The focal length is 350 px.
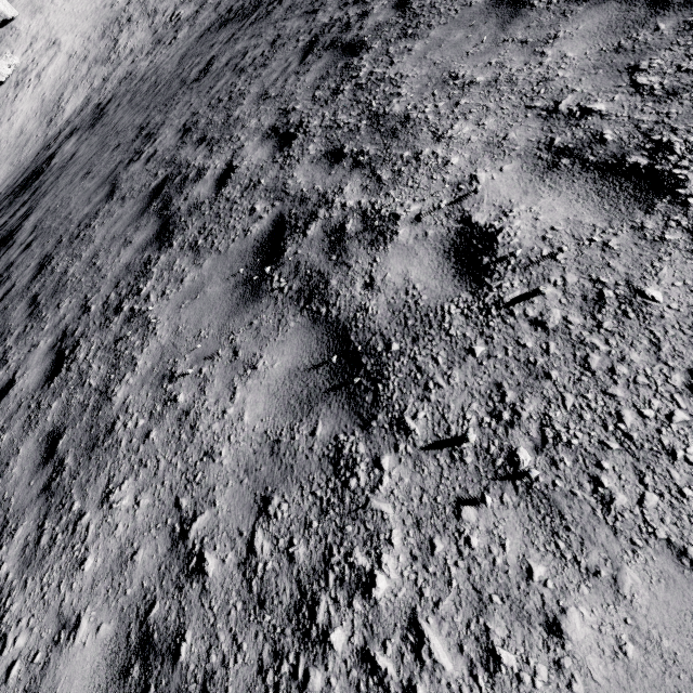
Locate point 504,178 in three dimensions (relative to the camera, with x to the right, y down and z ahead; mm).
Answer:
(1190, -1272, 2617)

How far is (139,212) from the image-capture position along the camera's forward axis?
19.5ft

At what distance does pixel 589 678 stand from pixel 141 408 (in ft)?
10.6

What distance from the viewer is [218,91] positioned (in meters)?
8.10

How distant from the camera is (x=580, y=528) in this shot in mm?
1427

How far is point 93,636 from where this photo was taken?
6.80ft

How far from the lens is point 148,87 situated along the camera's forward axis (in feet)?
46.8

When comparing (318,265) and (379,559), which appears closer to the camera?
(379,559)

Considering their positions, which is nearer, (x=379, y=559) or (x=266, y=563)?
(x=379, y=559)

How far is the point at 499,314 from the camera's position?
2061 millimetres

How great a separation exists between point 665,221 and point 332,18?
795 centimetres

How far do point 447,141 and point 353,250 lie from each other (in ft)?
4.52

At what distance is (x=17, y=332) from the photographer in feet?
17.9

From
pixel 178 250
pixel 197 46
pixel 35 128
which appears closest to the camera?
pixel 178 250

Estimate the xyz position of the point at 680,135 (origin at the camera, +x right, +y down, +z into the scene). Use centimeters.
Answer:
(212, -133, 220)

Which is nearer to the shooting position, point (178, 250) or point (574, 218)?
point (574, 218)

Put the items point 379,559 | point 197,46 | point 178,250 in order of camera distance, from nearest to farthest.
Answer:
point 379,559
point 178,250
point 197,46

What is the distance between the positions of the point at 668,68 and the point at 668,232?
161cm

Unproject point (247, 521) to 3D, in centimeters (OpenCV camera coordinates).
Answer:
(-59, 104, 205)

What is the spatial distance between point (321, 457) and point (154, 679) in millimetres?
1396

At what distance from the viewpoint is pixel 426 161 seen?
3.10 meters

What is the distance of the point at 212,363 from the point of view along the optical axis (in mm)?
2914

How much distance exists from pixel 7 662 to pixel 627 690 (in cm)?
340
